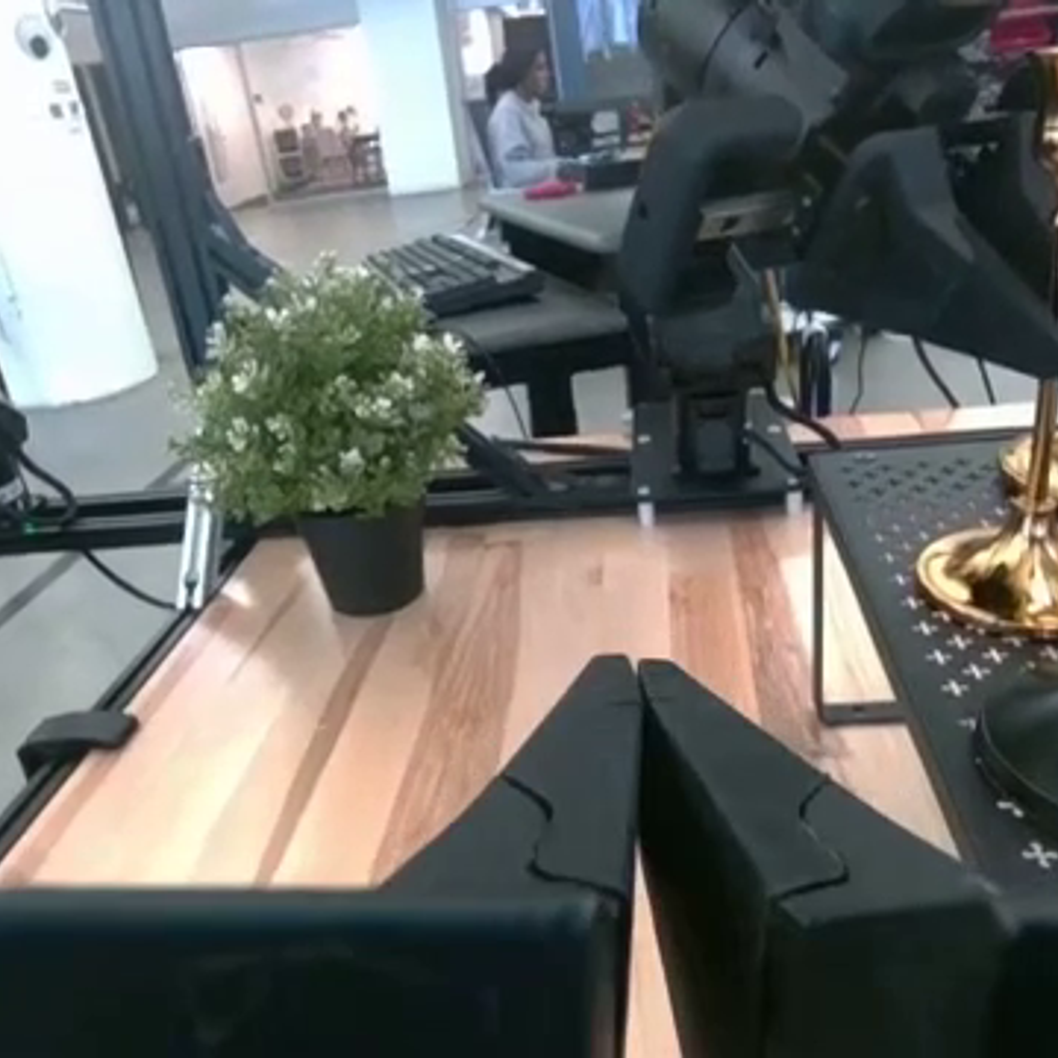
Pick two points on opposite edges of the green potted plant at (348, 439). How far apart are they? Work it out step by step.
Actual span ≈ 14.4 cm
Edge pixels: (199, 392), (440, 468)
Apparent span = √((440 − 199)² + (468 − 392)²) = 253 px
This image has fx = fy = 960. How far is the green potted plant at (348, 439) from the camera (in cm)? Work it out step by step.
Distance = focal length × actual span / apparent span = 960 × 14.4 / 253 = 54.6 cm
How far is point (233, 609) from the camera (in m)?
0.663
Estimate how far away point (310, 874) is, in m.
0.427
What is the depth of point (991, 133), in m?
0.287
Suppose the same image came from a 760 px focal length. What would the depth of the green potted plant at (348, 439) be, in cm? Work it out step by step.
Distance = focal length × actual span / apparent span = 760 × 14.4 / 253 = 43.3 cm
